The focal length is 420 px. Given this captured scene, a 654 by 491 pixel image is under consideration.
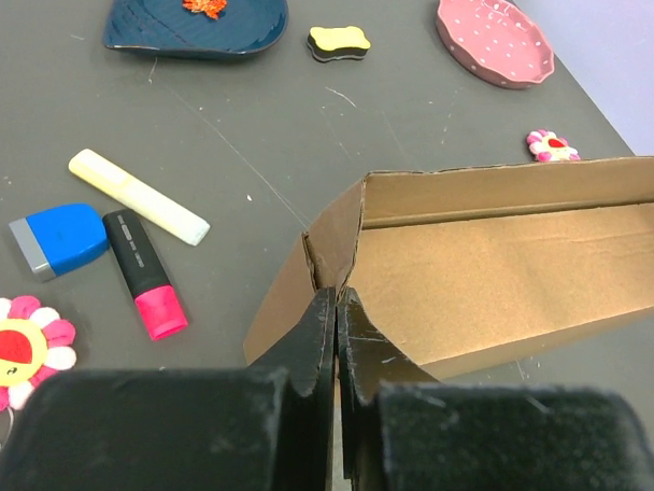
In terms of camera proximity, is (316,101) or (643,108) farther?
(643,108)

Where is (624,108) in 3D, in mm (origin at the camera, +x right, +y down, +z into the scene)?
(476, -220, 656)

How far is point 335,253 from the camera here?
5.47 inches

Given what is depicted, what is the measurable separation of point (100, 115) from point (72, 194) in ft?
0.272

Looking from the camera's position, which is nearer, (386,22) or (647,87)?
(386,22)

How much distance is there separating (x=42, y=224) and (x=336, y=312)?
0.877 feet

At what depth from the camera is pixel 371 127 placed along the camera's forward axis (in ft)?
1.530

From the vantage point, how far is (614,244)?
0.219m

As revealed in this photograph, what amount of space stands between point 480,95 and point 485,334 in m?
0.474

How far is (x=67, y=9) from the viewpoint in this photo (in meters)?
0.410

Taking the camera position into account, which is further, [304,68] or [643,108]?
[643,108]

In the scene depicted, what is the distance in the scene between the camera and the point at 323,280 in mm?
149

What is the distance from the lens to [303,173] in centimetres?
40.9

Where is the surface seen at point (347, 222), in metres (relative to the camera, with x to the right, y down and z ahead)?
(0.007, -0.007, 0.131)

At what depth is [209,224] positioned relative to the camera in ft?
1.164

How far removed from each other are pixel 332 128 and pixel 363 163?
0.050 metres

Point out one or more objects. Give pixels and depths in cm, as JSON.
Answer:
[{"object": "pink marker", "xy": [146, 275], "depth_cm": 30.5}, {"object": "blue eraser", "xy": [60, 236], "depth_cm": 29.4}]

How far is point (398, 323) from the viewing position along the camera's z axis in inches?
6.52
